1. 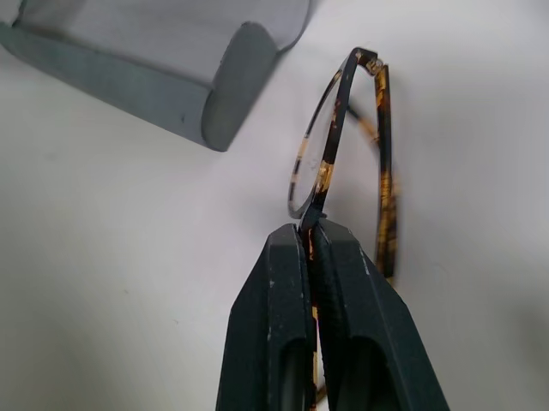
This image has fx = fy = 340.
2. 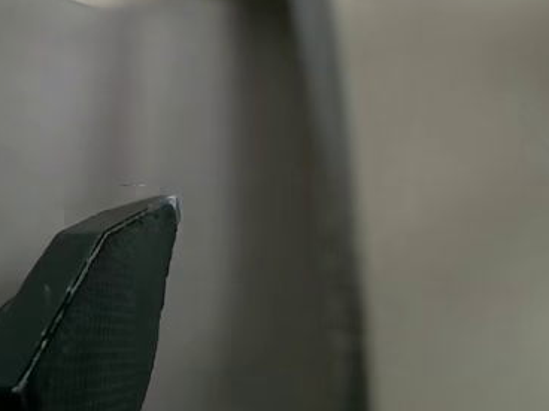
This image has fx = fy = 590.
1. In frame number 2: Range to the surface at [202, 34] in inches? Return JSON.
{"estimate_in": 7.7}
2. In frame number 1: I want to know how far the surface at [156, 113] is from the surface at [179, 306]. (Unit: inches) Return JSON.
{"estimate_in": 3.5}
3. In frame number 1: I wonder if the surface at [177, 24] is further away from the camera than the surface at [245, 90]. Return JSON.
{"estimate": true}
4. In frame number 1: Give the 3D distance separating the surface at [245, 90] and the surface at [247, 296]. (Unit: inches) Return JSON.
{"estimate_in": 4.7}
